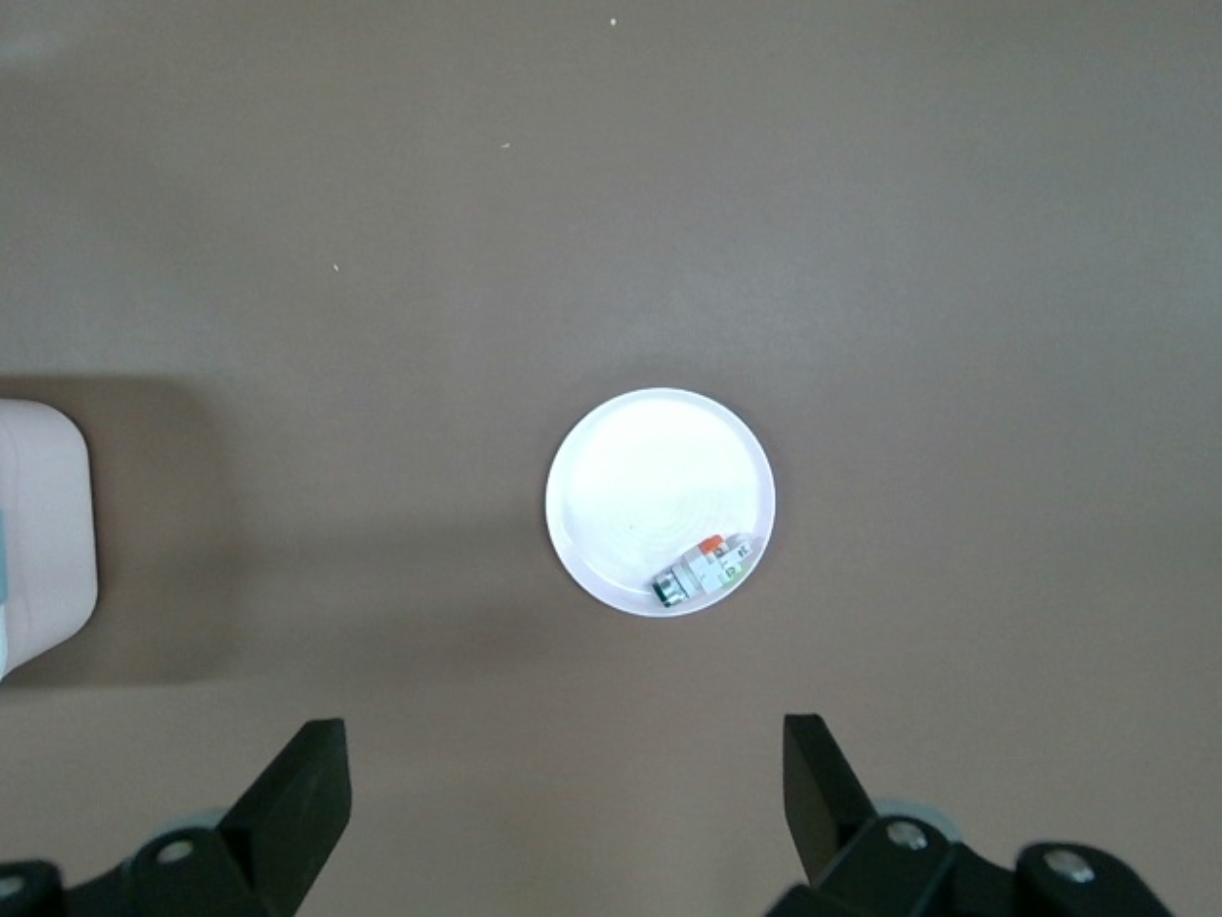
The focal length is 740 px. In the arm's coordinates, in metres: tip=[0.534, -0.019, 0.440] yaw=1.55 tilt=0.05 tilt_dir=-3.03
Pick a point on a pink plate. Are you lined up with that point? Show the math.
Pink plate: pixel (631, 480)
Going straight down, the gripper lands at: (601, 498)
Error right in the picture ≈ 0.025 m
Error up in the picture ≈ 0.015 m
Picture right, in the arm's axes = (cos(yaw), sin(yaw)) = (cos(1.55), sin(1.55)) = (0.021, 1.000)
Picture up, in the arm's axes = (-sin(yaw), cos(yaw)) = (-1.000, 0.021)
Move = error right × picture right + error up × picture up = 0.025 × (0.021, 1.000) + 0.015 × (-1.000, 0.021) = (-0.014, 0.025) m
Target = tip + move = (0.534, -0.019) + (-0.014, 0.025) = (0.520, 0.006) m
Length of the move = √((-0.014)² + 0.025²) = 0.029 m
Lined up (within 0.02 m)? 0.029 ≥ 0.02, so no
